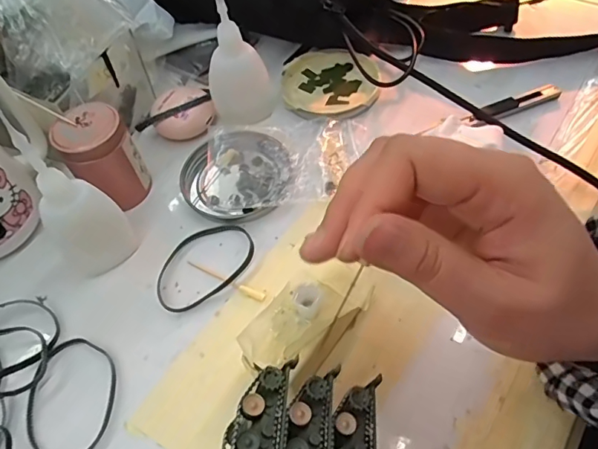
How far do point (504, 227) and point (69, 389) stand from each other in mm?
249

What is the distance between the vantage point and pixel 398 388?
260 millimetres

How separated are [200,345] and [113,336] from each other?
2.15 inches

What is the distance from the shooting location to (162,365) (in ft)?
0.926

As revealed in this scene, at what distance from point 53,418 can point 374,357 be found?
0.180 metres

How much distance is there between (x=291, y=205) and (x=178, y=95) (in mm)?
137

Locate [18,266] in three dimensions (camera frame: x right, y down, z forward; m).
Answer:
(-0.192, 0.029, 0.333)

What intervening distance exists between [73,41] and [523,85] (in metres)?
0.352

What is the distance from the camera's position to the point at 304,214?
1.059 feet

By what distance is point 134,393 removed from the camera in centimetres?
27.4

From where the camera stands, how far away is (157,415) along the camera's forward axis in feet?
0.874

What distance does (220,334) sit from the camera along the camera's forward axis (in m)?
0.290

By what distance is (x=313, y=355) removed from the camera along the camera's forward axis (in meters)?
0.246

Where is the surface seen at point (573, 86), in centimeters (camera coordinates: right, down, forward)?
(22.4, -11.2, 39.7)

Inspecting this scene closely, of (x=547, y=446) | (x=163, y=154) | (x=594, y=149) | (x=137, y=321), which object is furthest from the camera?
(x=163, y=154)

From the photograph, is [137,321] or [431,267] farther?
[137,321]

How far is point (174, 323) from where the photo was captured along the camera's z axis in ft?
0.972

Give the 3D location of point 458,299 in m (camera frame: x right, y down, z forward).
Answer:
(0.055, 0.026, 0.167)

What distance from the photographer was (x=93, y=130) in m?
0.309

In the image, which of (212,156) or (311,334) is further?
(212,156)

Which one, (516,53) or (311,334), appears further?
(516,53)

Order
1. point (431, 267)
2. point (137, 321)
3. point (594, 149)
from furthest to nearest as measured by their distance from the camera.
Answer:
point (594, 149) → point (137, 321) → point (431, 267)

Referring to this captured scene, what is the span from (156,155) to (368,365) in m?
0.230
